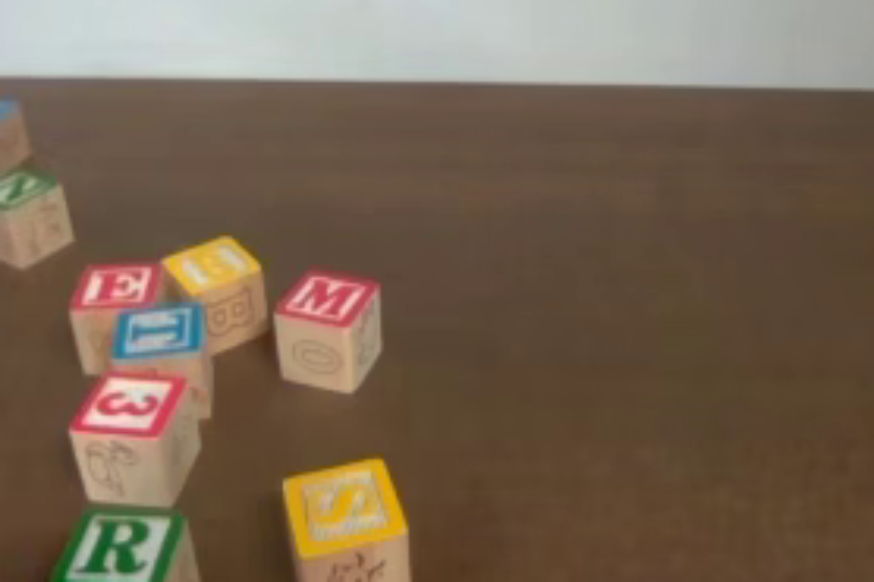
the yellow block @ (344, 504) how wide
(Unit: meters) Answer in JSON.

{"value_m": 0.029}

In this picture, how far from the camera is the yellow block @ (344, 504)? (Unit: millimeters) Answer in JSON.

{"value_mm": 289}

